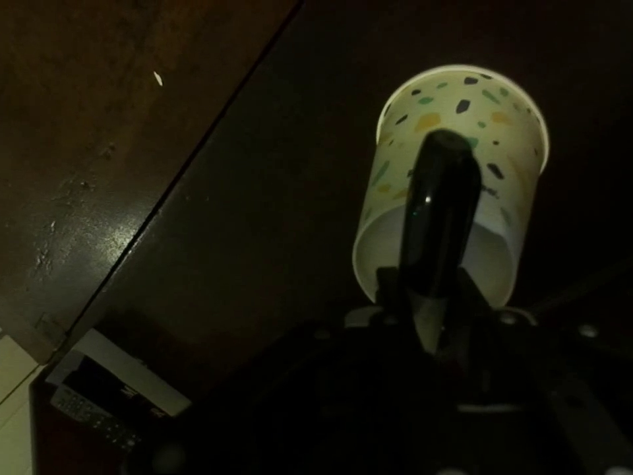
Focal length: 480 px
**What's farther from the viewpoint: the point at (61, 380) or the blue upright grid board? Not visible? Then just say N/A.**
N/A

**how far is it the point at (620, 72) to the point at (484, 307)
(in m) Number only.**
0.156

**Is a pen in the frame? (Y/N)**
Y

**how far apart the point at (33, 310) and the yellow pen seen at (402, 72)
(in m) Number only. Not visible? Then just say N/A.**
N/A

